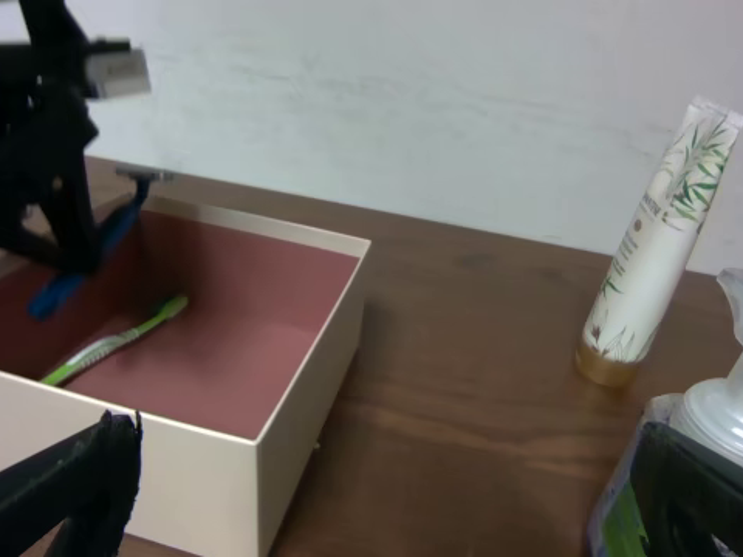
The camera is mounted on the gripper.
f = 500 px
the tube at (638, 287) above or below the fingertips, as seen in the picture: above
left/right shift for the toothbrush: 19.1 cm to the left
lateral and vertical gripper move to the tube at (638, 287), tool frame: 16.9 cm to the right, 7.4 cm down
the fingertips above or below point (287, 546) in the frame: above
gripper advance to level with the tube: 23.2 cm
